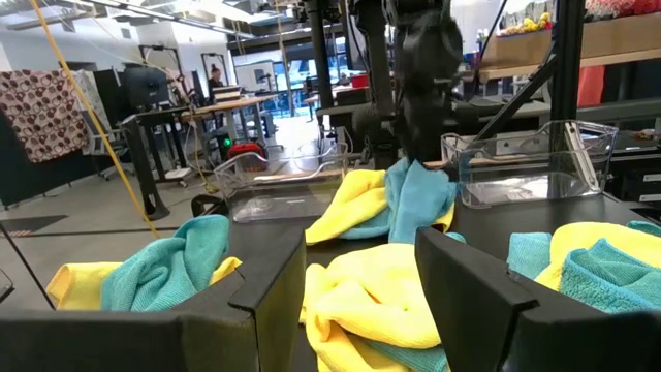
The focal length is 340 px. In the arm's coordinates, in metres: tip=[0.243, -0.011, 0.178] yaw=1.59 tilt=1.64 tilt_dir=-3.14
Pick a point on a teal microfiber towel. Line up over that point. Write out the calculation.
Teal microfiber towel: pixel (420, 190)
Going straight down, the gripper lands: below the picture
Gap right in the picture ~ 0.095 m
Gap up in the picture ~ 0.328 m
Picture right, in the arm's axes = (cos(yaw), sin(yaw)) = (cos(1.59), sin(1.59)) = (-0.019, 1.000)
Picture up, in the arm's axes = (-sin(yaw), cos(yaw)) = (-1.000, -0.019)
Move = gap right * picture right + gap up * picture up = 0.095 * (-0.019, 1.000) + 0.328 * (-1.000, -0.019) = (-0.330, 0.089) m
New position = tip + move = (0.243, -0.011) + (-0.330, 0.089) = (-0.087, 0.078) m
Distance to move = sqrt((-0.330)**2 + 0.089**2) = 0.342 m
Already lined up (within 0.02 m)? 0.342 >= 0.02, so no
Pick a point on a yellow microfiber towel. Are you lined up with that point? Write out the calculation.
Yellow microfiber towel: pixel (579, 236)
Going straight down, the gripper lands: below the picture
Gap right in the picture ~ 0.226 m
Gap up in the picture ~ 0.211 m
Picture right, in the arm's axes = (cos(yaw), sin(yaw)) = (cos(1.59), sin(1.59)) = (-0.019, 1.000)
Picture up, in the arm's axes = (-sin(yaw), cos(yaw)) = (-1.000, -0.019)
Move = gap right * picture right + gap up * picture up = 0.226 * (-0.019, 1.000) + 0.211 * (-1.000, -0.019) = (-0.215, 0.222) m
New position = tip + move = (0.243, -0.011) + (-0.215, 0.222) = (0.028, 0.211) m
Distance to move = sqrt((-0.215)**2 + 0.222**2) = 0.309 m
Lined up (within 0.02 m)? 0.309 >= 0.02, so no
